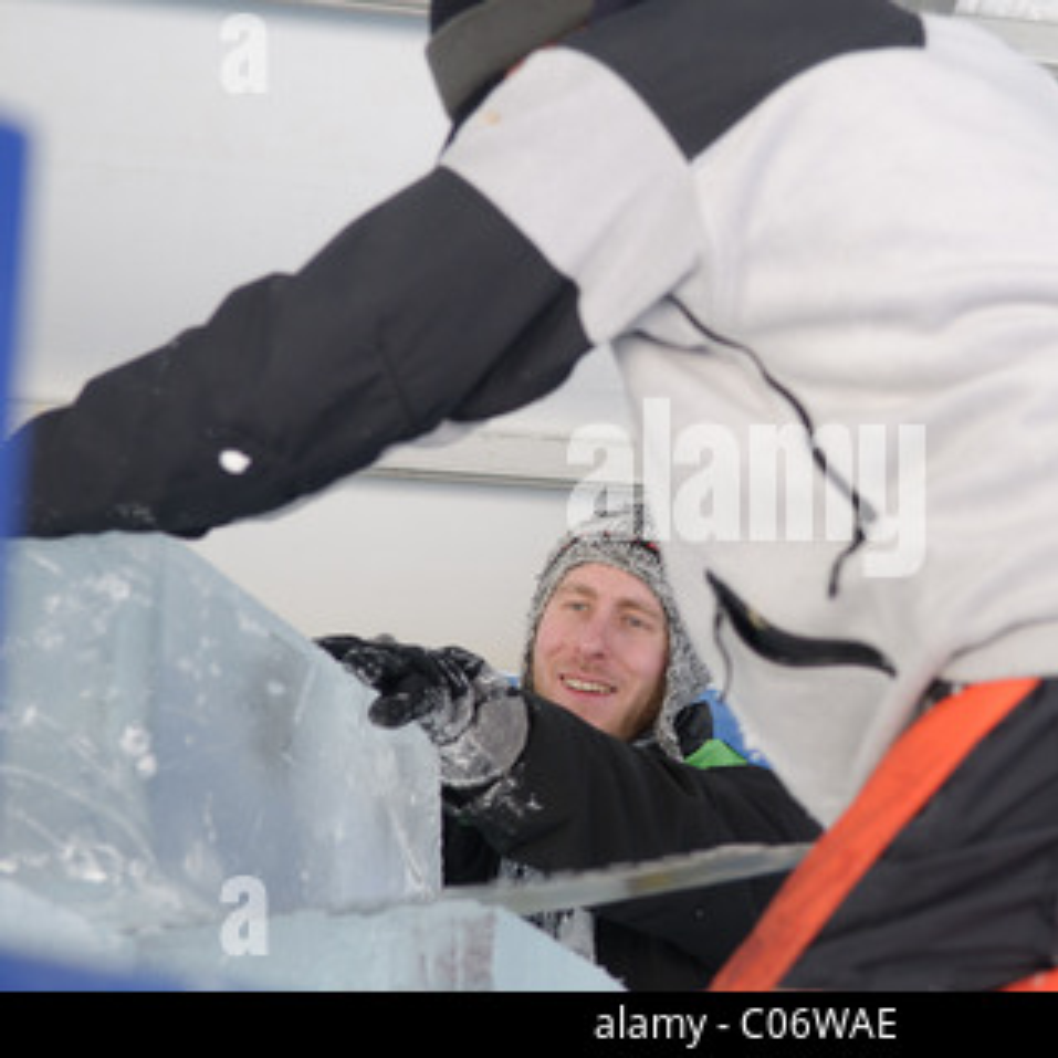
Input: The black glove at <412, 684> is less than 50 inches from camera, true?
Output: no
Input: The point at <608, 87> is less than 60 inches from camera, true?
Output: no
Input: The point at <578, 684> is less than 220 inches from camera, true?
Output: yes
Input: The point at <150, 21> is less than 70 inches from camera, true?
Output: no
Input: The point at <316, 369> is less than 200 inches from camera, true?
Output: yes
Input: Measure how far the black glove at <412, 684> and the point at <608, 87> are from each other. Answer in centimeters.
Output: roughly 104.0 centimeters
